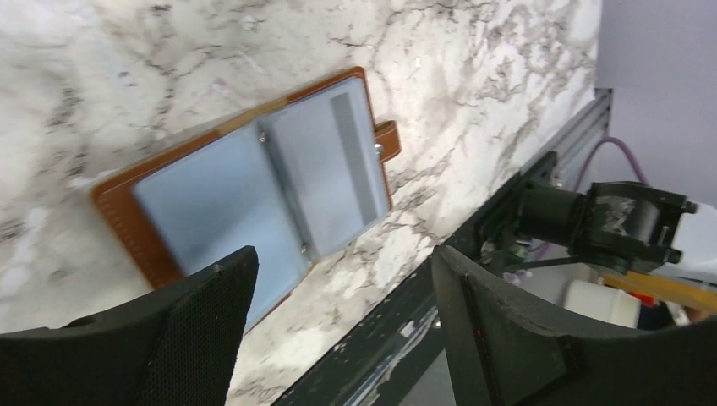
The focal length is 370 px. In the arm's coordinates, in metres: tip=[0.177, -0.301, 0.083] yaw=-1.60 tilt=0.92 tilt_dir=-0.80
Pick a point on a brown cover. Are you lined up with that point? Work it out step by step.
Brown cover: at (115, 202)
Spot straight below the gripper: (268, 219)
Error right in the picture: about -0.067 m
Error up in the picture: about 0.022 m
Picture right, in the arm's axes = (cos(yaw), sin(yaw)) = (cos(-1.60), sin(-1.60)) = (-0.029, -1.000)
Picture up, in the arm's axes = (-sin(yaw), cos(yaw)) = (1.000, -0.029)
Move = error right * picture right + error up * picture up = -0.067 * (-0.029, -1.000) + 0.022 * (1.000, -0.029) = (0.024, 0.066) m
Target = tip + move = (0.177, -0.301) + (0.024, 0.066) = (0.201, -0.235) m
Distance to move = sqrt(0.024^2 + 0.066^2) = 0.070 m
Lined up (within 0.02 m)? 0.070 >= 0.02, so no
